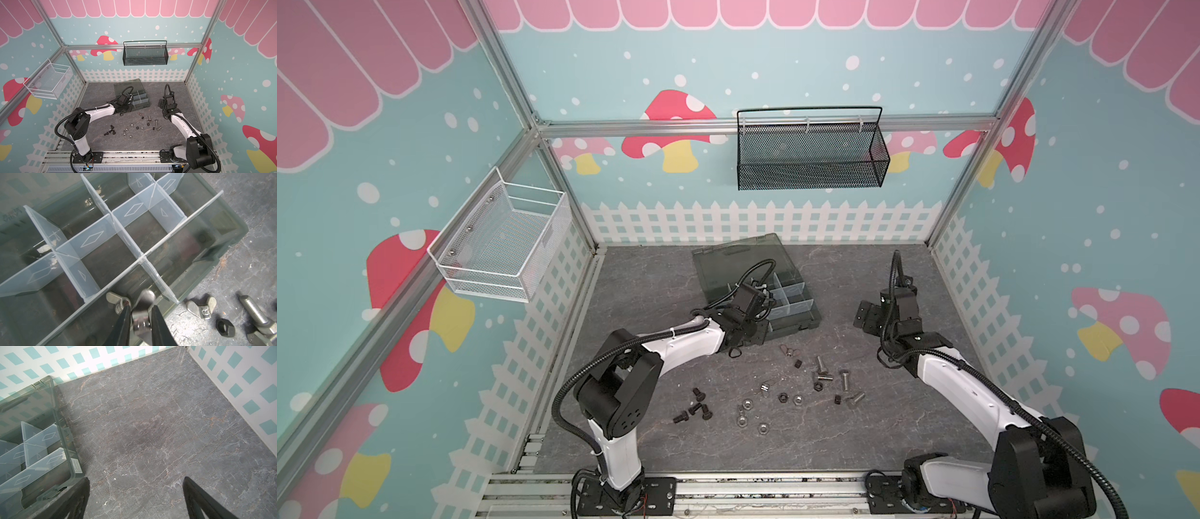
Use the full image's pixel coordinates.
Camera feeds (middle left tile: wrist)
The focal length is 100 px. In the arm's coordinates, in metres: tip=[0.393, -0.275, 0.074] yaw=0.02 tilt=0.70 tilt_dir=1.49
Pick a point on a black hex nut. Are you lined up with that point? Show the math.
Black hex nut: at (225, 327)
Going straight down, the gripper lands at: (139, 312)
Offset right in the picture ~ 0.132 m
Offset up in the picture ~ -0.037 m
Picture right, in the arm's axes = (cos(yaw), sin(yaw)) = (cos(0.02), sin(0.02)) = (1.000, 0.020)
Picture up, in the arm's axes = (-sin(yaw), cos(yaw)) = (-0.020, 1.000)
Move = offset right * picture right + offset up * picture up = 0.132 * (1.000, 0.020) + (-0.037) * (-0.020, 1.000) = (0.133, -0.034) m
New position = tip + move = (0.393, -0.275) + (0.133, -0.034) = (0.526, -0.309) m
Distance to move = sqrt(0.133**2 + (-0.034)**2) = 0.137 m
Lined up (within 0.02 m)? 0.137 >= 0.02, so no
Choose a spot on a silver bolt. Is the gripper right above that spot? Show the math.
Silver bolt: at (254, 312)
Going straight down, the gripper lands at: (139, 312)
Offset right in the picture ~ 0.188 m
Offset up in the picture ~ -0.020 m
Picture right, in the arm's axes = (cos(yaw), sin(yaw)) = (cos(0.02), sin(0.02)) = (1.000, 0.020)
Picture up, in the arm's axes = (-sin(yaw), cos(yaw)) = (-0.020, 1.000)
Move = offset right * picture right + offset up * picture up = 0.188 * (1.000, 0.020) + (-0.020) * (-0.020, 1.000) = (0.188, -0.016) m
New position = tip + move = (0.393, -0.275) + (0.188, -0.016) = (0.581, -0.291) m
Distance to move = sqrt(0.188**2 + (-0.016)**2) = 0.189 m
Lined up (within 0.02 m)? 0.189 >= 0.02, so no
